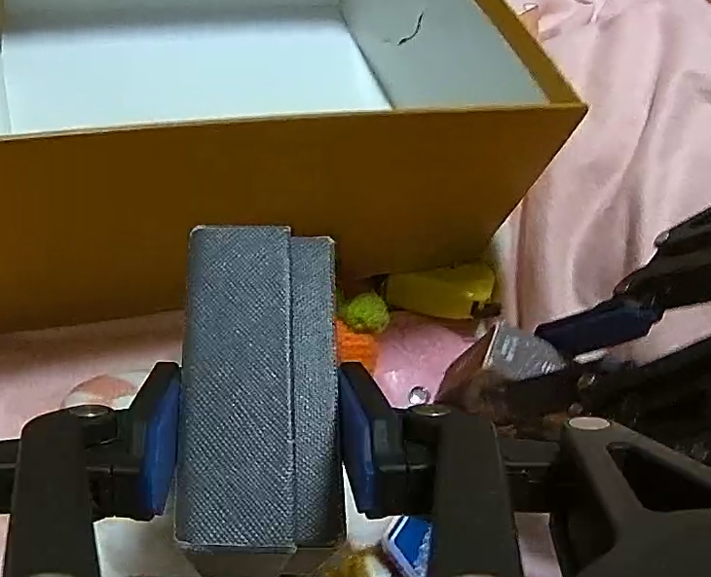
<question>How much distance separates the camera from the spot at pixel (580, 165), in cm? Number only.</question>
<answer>37.4</answer>
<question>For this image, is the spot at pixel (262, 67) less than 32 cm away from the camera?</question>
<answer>no</answer>
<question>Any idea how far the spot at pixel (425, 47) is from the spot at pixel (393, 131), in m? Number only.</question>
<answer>0.161</answer>
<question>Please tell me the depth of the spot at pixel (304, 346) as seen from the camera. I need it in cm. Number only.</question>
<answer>13.9</answer>
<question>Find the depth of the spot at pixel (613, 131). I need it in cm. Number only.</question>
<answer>38.0</answer>
